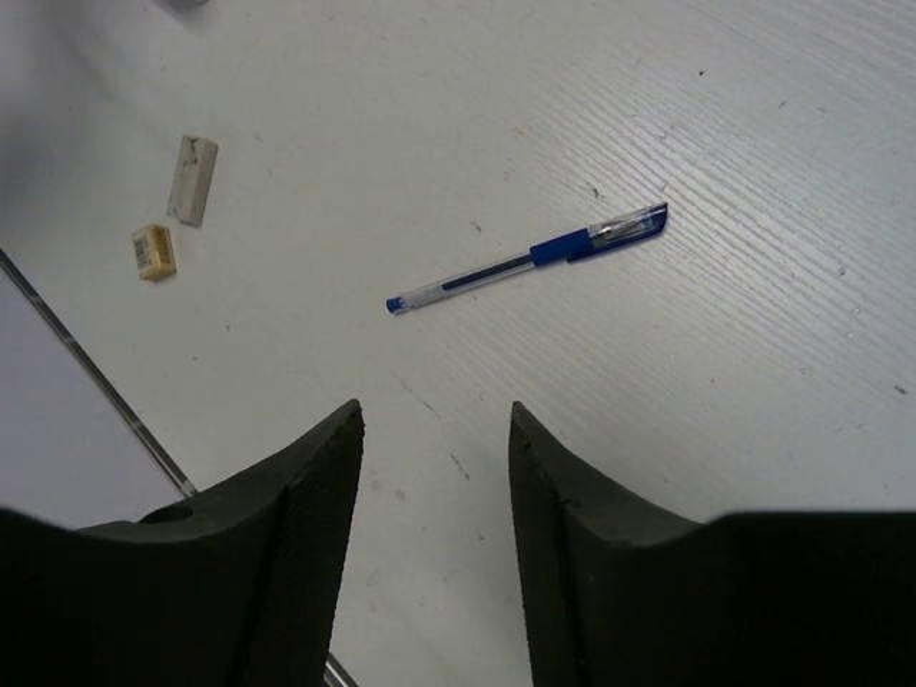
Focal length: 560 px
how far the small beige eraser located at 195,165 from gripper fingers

roughly 29.4 centimeters

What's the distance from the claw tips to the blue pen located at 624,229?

roughly 15.5 centimeters

